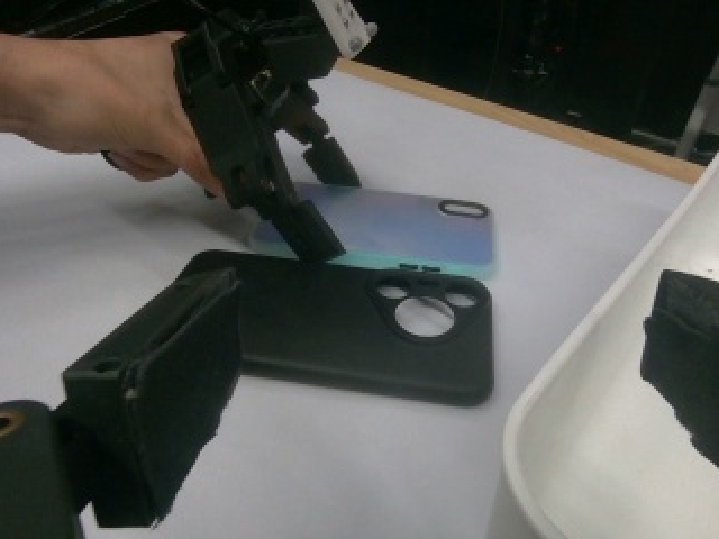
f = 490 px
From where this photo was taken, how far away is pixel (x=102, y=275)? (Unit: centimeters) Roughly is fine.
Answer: 28
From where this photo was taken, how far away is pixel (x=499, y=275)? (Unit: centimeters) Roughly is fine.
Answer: 28
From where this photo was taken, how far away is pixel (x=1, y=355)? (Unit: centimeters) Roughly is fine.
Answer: 23
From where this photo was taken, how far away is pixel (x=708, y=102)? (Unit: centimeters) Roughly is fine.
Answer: 137
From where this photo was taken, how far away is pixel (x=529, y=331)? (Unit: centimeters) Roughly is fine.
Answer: 24
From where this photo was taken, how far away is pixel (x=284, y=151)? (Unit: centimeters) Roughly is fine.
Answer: 40
